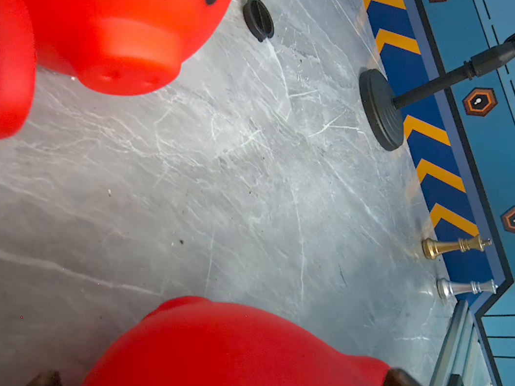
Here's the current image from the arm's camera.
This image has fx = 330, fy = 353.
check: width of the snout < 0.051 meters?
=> Yes.
